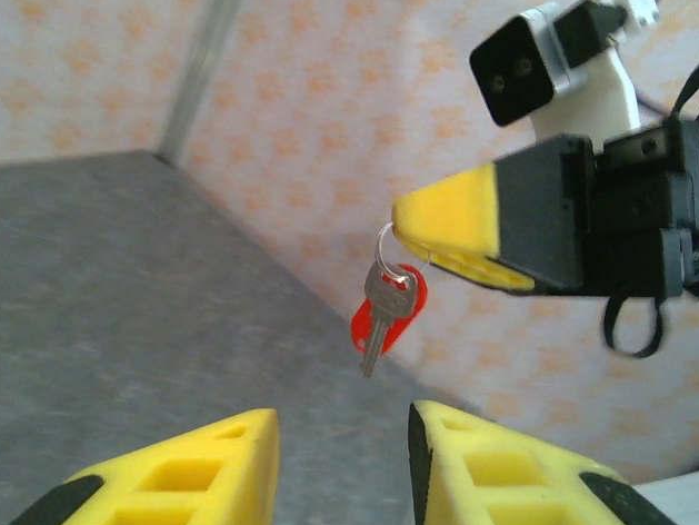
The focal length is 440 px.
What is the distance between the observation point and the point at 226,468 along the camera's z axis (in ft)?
0.22

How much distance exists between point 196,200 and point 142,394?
1.319ft

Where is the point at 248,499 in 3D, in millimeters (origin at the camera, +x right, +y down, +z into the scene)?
(-15, 35, 64)

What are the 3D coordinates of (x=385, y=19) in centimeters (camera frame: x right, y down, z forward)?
(5.1, -35.1, 63.0)

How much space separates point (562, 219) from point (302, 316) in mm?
555

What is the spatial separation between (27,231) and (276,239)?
39.3 cm

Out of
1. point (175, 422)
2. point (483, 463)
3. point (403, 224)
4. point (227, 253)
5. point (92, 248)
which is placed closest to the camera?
point (483, 463)

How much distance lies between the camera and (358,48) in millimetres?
657

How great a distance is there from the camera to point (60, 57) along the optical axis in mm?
563

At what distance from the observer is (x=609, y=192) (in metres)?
0.17

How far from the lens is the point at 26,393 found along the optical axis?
0.40 metres

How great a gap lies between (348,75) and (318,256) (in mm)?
309

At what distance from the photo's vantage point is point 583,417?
0.69m

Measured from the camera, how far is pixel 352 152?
71.2cm

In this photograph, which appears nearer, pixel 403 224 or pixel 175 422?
pixel 403 224

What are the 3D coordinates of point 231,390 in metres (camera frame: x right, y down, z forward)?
(-0.140, 0.153, 0.516)

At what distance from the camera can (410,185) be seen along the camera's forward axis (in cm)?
69.0

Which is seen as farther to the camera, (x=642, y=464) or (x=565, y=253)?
(x=642, y=464)

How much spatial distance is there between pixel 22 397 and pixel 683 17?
80.0 centimetres

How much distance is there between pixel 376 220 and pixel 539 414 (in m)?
0.42

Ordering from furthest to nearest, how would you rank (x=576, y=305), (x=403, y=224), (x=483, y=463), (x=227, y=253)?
(x=227, y=253) → (x=576, y=305) → (x=403, y=224) → (x=483, y=463)

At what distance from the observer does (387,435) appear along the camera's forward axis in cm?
59.9

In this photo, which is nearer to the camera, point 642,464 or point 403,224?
point 403,224
